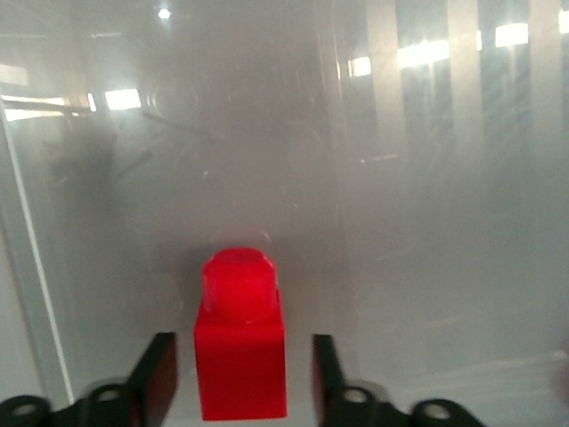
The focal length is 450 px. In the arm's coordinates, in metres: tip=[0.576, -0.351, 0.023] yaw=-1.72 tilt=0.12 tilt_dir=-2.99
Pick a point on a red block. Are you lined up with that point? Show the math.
Red block: at (240, 346)
Spot straight below the gripper: (242, 375)
Offset right in the image ≈ 0.000 m
Offset up in the image ≈ 0.018 m
Image right, in the arm's axes = (cos(yaw), sin(yaw)) = (cos(-1.72), sin(-1.72)) = (-0.149, -0.989)
Image up, in the arm's axes = (-sin(yaw), cos(yaw)) = (0.989, -0.149)
Move = offset right * image right + offset up * image up = 0.000 * (-0.149, -0.989) + 0.018 * (0.989, -0.149) = (0.018, -0.003) m
Goal = tip + move = (0.576, -0.351) + (0.018, -0.003) = (0.594, -0.354) m
Length of the move = sqrt(0.018^2 + (-0.003)^2) = 0.018 m
Lined up (within 0.02 m)? 0.018 < 0.02, so yes
